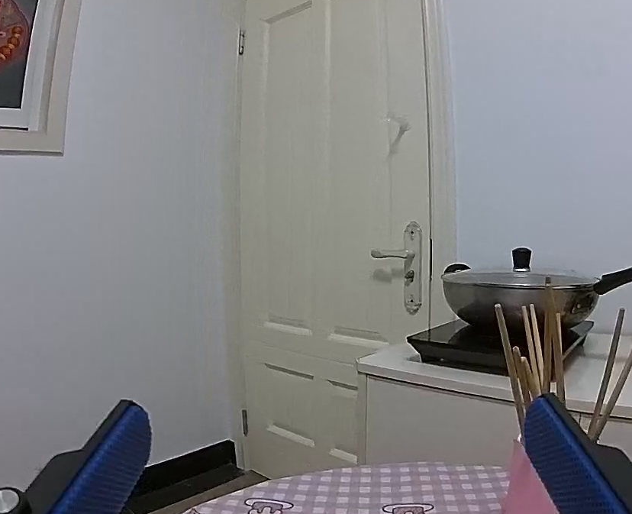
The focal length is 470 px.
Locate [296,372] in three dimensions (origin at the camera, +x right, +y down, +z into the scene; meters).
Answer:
(-0.070, 0.402, 1.621)

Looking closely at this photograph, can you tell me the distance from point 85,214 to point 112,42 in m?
0.633

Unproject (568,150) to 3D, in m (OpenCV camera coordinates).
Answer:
(0.590, -0.255, 0.979)

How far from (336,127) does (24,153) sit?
3.340 ft

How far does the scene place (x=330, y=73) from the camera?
146.5cm

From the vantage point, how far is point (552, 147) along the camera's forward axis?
1005 mm

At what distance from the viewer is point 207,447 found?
1.796 m

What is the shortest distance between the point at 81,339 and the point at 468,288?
1.261 meters

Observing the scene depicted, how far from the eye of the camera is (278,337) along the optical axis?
167.3 centimetres

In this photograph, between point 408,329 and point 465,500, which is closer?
point 465,500

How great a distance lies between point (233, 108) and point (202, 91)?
14.9 centimetres

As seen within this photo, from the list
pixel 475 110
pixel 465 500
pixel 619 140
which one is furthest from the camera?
pixel 475 110

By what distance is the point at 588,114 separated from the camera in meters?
0.936

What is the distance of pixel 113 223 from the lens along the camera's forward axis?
1.525 metres

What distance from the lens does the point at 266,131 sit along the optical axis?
166.8 cm

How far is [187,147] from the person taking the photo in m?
1.723

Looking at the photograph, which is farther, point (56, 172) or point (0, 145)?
point (56, 172)

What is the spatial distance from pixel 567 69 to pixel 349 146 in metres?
0.691

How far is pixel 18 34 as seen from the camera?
4.209ft

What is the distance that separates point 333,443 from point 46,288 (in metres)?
1.088

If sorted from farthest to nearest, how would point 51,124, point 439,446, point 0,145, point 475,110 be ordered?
point 51,124
point 0,145
point 475,110
point 439,446

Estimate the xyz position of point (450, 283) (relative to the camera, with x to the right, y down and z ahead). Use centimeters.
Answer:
(24.2, 4.7, 82.8)

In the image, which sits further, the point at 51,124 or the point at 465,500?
the point at 51,124
